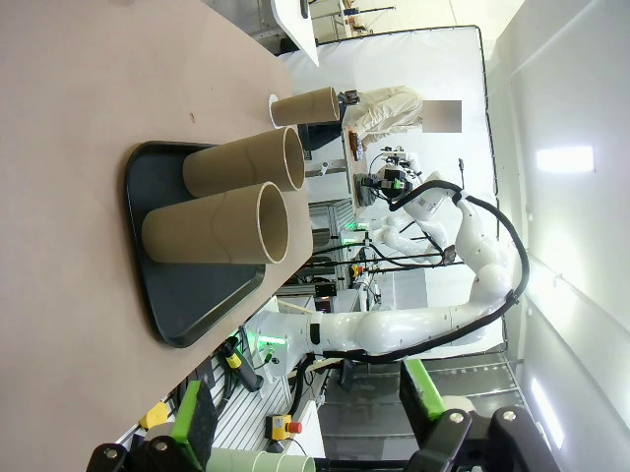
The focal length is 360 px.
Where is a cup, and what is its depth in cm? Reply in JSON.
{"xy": [234, 226], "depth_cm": 33.8}
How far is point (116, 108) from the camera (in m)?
0.347
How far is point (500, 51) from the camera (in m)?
3.366
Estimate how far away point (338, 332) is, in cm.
89.6
